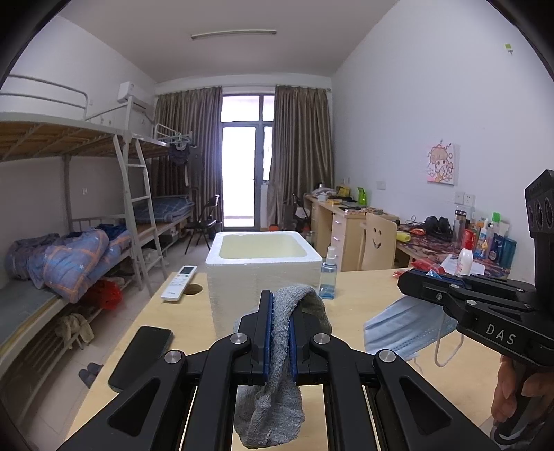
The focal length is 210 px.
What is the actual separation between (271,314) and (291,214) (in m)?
3.287

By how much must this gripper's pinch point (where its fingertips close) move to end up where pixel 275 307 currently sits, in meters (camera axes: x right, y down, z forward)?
(-0.001, -0.002, -0.029)

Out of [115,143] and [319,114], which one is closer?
[115,143]

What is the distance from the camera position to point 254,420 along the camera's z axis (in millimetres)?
73

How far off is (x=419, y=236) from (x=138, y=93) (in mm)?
4121

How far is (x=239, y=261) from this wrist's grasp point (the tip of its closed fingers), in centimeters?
18.0

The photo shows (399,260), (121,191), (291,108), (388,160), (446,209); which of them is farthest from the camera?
(291,108)

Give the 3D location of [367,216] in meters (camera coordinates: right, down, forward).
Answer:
(0.565, -0.158, 1.265)

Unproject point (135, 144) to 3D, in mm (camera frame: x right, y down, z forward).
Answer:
(-1330, -902, 1512)

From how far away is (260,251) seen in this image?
0.452 metres

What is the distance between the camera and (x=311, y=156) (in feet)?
11.291

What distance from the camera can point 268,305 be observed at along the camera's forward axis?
0.102m

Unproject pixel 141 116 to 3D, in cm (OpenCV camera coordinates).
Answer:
(-233.6, -212.6, 261.3)

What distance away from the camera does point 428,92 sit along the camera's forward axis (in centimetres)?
104.6

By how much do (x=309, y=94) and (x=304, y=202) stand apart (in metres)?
2.007

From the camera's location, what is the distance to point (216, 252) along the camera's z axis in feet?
1.093

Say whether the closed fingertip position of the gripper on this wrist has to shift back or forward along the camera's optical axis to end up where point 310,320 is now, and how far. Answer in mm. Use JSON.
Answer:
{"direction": "back", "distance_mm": 34}

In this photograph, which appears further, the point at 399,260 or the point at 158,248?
the point at 158,248

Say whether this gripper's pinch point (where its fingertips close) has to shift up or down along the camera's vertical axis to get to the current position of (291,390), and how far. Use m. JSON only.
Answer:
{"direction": "down", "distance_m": 0.034}

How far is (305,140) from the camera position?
3352 millimetres

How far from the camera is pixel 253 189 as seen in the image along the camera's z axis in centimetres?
374.1

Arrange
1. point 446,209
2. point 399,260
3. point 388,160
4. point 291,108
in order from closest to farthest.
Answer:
1. point 399,260
2. point 446,209
3. point 388,160
4. point 291,108

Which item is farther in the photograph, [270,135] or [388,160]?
[270,135]

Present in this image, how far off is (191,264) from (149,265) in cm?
74.5

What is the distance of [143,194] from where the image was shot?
315.2cm

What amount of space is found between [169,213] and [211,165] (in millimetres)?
1165

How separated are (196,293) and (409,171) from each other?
183.7 centimetres
